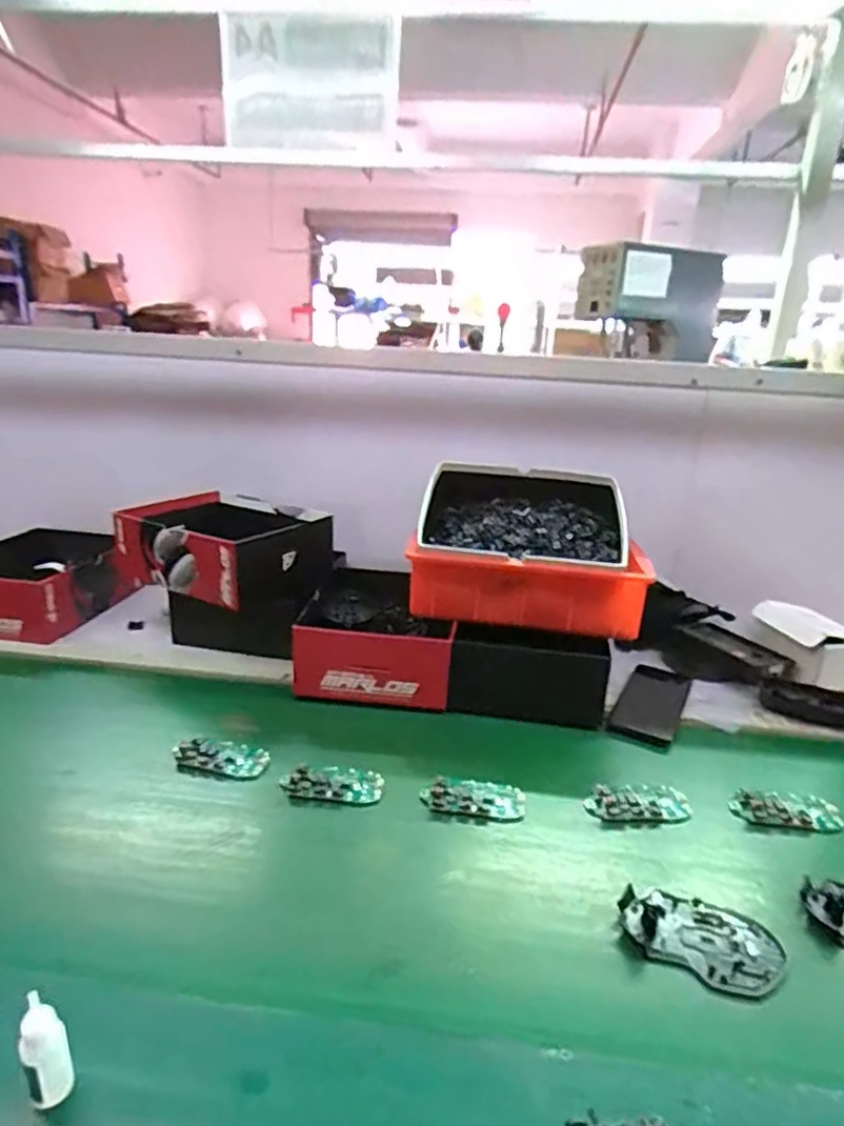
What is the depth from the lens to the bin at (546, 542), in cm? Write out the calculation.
Opposite edges: (407, 546), (656, 578)
Actual span parallel to the image plane ≈ 32.5 cm
Apparent span = √((656 − 407)² + (578 − 546)²) = 251 px
Focal length ≈ 640 px
Distance from the camera = focal length × actual span / apparent span = 640 × 32.5 / 251 = 82.9 cm
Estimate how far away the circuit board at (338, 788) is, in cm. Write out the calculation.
Opposite edges: (279, 781), (384, 789)
Actual span parallel to the image plane ≈ 10.3 cm
Apparent span = √((384 − 279)² + (789 − 781)²) = 105 px
Distance from the camera = focal length × actual span / apparent span = 640 × 10.3 / 105 = 62.8 cm
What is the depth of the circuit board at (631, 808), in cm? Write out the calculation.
Opposite edges: (584, 806), (690, 806)
Actual span parallel to the image plane ≈ 10.3 cm
Apparent span = 690 − 584 = 106 px
Distance from the camera = focal length × actual span / apparent span = 640 × 10.3 / 106 = 62.2 cm
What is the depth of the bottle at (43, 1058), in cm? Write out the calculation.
Opposite edges: (31, 990), (55, 1108)
Actual span parallel to the image plane ≈ 6.7 cm
Apparent span = √((55 − 31)² + (1108 − 990)²) = 120 px
Distance from the camera = focal length × actual span / apparent span = 640 × 6.7 / 120 = 35.7 cm
